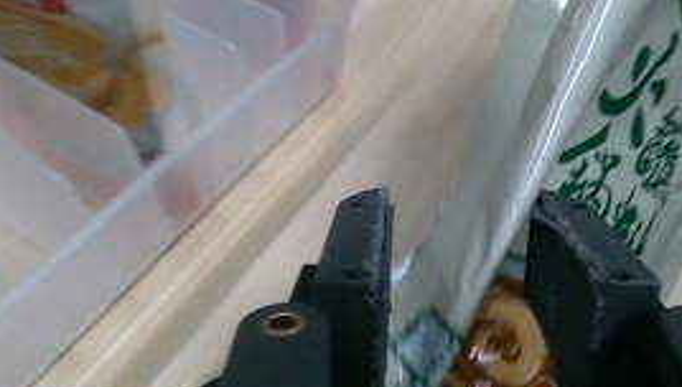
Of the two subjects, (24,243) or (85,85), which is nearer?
(85,85)

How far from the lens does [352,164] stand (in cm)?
25.7

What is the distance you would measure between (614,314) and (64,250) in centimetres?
14.5

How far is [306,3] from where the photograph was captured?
0.240m

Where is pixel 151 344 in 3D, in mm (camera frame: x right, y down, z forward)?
(-64, 52, 199)

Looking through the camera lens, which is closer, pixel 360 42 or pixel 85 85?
pixel 85 85

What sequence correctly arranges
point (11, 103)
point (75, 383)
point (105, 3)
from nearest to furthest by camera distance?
1. point (105, 3)
2. point (75, 383)
3. point (11, 103)

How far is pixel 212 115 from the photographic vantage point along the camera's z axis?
0.647ft

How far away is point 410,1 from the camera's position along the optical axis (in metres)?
0.347

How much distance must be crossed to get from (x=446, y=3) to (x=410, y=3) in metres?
0.023

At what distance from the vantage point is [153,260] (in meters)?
0.216

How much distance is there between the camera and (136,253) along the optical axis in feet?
0.653

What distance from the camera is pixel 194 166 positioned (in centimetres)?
20.1

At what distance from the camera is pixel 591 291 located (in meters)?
0.072

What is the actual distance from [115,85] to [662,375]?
0.173 meters

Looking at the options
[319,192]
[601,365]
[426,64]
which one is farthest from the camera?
[426,64]

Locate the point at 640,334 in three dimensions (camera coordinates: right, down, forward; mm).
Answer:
(41, 19, 70)

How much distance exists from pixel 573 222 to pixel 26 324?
0.490 ft

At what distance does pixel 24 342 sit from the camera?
0.168 metres

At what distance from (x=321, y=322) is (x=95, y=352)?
15.2cm

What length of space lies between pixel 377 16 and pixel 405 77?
0.188ft

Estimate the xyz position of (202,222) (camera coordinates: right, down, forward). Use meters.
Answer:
(-0.055, 0.012, 0.233)

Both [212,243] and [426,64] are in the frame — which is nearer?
[212,243]
